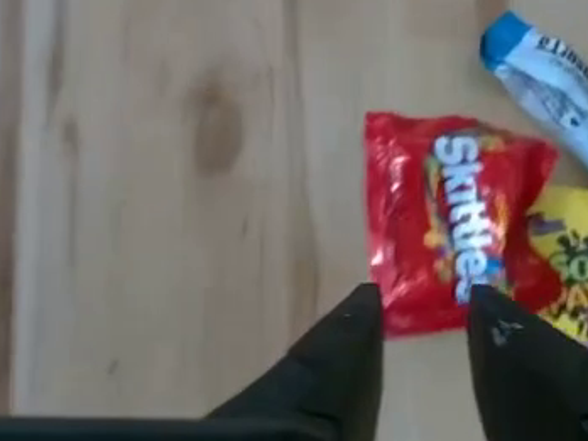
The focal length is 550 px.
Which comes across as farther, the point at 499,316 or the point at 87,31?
the point at 87,31

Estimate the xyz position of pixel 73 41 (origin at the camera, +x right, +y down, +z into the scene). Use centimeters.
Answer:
(-7.6, -6.2, 20.4)

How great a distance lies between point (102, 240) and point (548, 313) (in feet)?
0.52

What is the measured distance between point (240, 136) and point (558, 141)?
0.395ft

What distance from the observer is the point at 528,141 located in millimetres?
188

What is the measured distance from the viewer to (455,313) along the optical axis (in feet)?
0.61

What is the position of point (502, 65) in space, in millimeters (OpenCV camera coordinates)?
(74, -56, 186)

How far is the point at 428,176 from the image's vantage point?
0.623 ft

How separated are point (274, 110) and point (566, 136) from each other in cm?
10.8

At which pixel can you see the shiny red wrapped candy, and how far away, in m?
(448,242), 0.185 m

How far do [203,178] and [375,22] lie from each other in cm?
8.7

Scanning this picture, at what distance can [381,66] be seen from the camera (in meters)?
0.20

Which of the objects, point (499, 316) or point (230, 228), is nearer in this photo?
point (499, 316)

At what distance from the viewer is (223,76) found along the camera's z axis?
20.3 centimetres

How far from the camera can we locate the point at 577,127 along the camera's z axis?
0.612ft

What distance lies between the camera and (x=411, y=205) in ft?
0.63

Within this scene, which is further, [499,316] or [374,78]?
[374,78]

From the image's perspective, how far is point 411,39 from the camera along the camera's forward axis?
0.20 metres
